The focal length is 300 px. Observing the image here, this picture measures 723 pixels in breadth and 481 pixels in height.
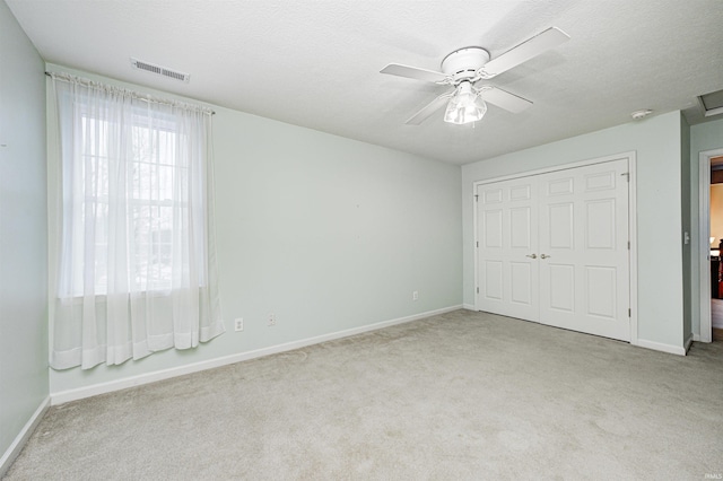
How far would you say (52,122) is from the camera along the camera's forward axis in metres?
2.14

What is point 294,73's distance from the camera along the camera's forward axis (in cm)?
229

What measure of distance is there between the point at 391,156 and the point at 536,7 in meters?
2.59

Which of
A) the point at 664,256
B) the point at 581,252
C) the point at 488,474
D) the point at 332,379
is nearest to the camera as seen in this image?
the point at 488,474

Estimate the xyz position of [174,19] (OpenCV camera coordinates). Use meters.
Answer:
(-1.08, -1.27, 1.74)

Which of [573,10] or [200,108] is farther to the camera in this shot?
[200,108]

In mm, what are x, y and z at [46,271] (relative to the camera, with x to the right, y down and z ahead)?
(-2180, 215, 2096)

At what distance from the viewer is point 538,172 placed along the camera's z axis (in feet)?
13.4

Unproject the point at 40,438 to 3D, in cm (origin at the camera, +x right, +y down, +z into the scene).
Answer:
(-190, 117, 179)

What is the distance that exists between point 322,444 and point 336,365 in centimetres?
109

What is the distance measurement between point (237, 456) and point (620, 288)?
13.4 feet

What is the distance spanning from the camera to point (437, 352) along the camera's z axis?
310 cm

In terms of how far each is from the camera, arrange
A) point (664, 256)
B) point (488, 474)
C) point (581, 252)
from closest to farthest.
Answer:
point (488, 474), point (664, 256), point (581, 252)

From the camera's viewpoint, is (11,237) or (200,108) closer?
(11,237)

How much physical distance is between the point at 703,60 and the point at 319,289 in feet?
12.1

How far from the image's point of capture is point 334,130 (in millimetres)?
3451

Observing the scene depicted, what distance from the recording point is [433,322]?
4.25 metres

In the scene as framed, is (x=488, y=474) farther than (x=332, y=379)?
No

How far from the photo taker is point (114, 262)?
2.28 meters

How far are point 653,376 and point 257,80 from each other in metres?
4.07

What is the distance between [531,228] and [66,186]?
4.94 metres

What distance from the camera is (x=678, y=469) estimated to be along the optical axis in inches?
60.0

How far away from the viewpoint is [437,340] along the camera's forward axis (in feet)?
11.4
